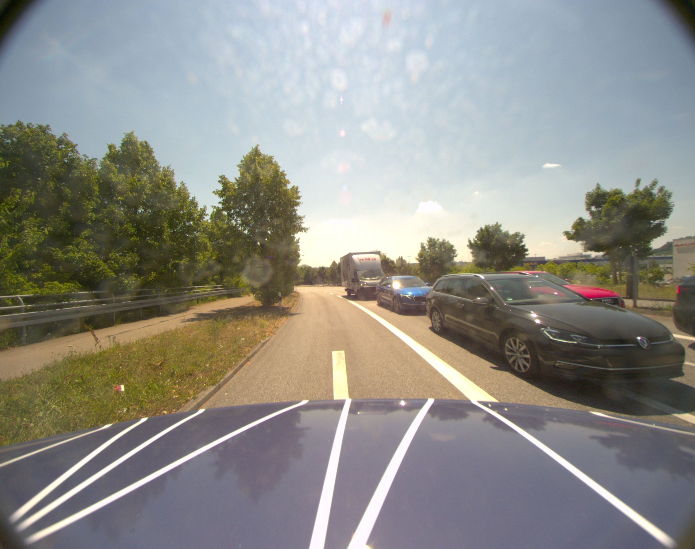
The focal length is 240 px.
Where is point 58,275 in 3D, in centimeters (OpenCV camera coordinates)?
(-851, -4, 715)

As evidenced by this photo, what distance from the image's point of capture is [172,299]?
1238 centimetres

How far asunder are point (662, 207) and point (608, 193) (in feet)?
10.3

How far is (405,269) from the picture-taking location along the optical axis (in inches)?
2653

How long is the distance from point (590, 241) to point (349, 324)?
2280 cm

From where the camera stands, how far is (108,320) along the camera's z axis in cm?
874

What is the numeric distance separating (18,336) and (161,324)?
3453 mm

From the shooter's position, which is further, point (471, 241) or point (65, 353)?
point (471, 241)

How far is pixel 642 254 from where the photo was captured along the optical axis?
24.3 m

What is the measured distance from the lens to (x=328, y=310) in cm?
1246

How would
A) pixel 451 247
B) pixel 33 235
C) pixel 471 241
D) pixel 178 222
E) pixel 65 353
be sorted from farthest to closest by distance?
pixel 451 247 → pixel 471 241 → pixel 178 222 → pixel 33 235 → pixel 65 353

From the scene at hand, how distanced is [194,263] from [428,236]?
133 ft

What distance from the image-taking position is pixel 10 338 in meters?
6.81

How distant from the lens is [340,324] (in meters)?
8.75

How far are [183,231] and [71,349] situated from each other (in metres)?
7.75

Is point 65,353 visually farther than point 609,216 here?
No

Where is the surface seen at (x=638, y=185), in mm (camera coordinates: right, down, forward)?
(22292, -7062, 18767)

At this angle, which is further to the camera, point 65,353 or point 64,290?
point 64,290

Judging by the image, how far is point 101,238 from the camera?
911cm

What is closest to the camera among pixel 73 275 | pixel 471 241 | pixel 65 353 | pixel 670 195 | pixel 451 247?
pixel 65 353

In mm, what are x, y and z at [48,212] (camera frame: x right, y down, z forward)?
(-10140, -2192, 8242)

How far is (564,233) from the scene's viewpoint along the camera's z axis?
21.2 m

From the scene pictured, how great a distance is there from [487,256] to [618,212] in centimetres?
1511
